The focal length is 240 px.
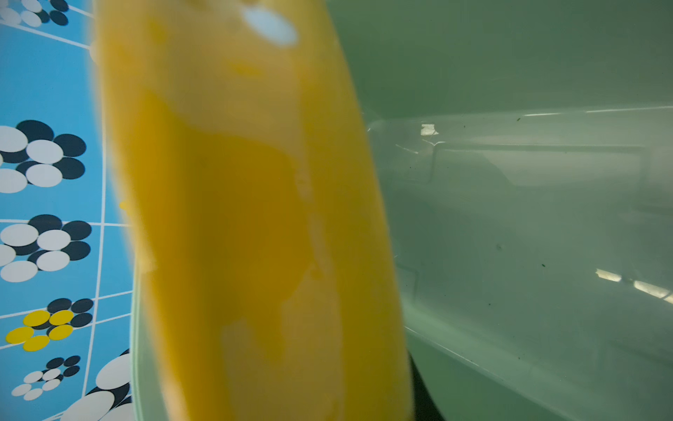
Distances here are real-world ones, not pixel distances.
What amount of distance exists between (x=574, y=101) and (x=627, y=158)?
0.151 feet

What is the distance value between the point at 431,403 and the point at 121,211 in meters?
0.63

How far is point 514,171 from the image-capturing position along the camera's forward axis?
0.589ft

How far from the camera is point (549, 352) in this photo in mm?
170

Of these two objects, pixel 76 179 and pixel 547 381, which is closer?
pixel 547 381

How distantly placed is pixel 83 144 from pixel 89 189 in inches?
2.90

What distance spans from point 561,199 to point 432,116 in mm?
114

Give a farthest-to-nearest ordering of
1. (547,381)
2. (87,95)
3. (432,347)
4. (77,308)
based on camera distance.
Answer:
(77,308) → (87,95) → (432,347) → (547,381)

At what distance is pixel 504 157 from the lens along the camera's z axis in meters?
0.18

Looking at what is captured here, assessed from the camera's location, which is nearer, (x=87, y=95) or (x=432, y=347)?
(x=432, y=347)

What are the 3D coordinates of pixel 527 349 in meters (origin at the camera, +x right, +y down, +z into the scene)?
(0.129, 0.103, 0.177)

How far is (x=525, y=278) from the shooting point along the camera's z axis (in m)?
0.18

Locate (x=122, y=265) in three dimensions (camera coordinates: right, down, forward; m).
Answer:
(-0.484, 0.118, 0.486)

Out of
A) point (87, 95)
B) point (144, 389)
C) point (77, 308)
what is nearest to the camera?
point (144, 389)

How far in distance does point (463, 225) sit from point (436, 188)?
0.124 feet

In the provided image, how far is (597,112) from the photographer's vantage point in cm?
15.5

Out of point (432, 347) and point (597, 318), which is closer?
point (597, 318)

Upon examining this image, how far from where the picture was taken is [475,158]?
195mm

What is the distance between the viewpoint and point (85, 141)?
0.41 metres

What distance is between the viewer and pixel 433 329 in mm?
218

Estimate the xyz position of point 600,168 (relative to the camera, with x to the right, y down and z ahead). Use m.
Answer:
(0.160, -0.022, 0.154)

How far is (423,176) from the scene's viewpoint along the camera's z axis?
22.2 centimetres

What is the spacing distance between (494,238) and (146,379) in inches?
10.16
